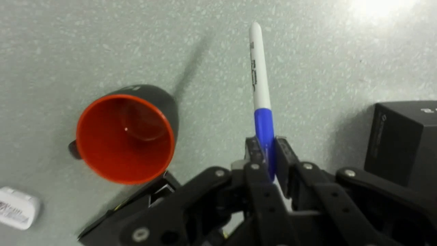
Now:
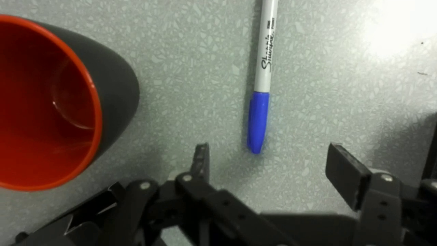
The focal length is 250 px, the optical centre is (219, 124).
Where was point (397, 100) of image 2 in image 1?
[348, 98]
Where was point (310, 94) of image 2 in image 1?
[290, 100]
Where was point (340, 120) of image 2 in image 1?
[311, 115]
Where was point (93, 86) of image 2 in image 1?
[169, 124]
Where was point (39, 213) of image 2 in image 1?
[115, 197]
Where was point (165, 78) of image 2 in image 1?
[194, 100]
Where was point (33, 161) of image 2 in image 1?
[129, 165]
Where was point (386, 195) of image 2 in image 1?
on the gripper
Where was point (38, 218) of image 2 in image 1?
[114, 200]
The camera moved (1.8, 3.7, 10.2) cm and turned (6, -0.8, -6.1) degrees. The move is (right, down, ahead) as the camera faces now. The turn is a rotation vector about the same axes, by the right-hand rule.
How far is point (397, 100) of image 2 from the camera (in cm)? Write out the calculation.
Same point in image 1: (348, 98)
Lens distortion: small
Corrected for the turn = (348, 98) rotated by (-6, 0.8, 6.1) degrees = (353, 138)
Parallax in x = 353 - 397 = -44 px
Pixels from centre = 353 - 219 = 134 px
Depth = (focal length · move right - pixels from centre · move ahead) / parallax = (250 · 1.8 - 134 · 10.2) / (-44) = (450 - 1366.8) / (-44) = -916.8 / (-44) = 20.8 cm
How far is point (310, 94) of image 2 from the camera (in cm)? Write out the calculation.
Same point in image 1: (290, 100)
Lens distortion: small
Corrected for the turn = (290, 100) rotated by (-6, 0.8, 6.1) degrees = (294, 134)
Parallax in y = 134 - 94 = 40 px
Pixels from centre = 134 - 124 = 10 px
Depth = (focal length · move down - pixels from centre · move ahead) / parallax = (250 · 3.7 - 10 · 10.2) / 40 = (925 - 102) / 40 = 823 / 40 = 20.6 cm
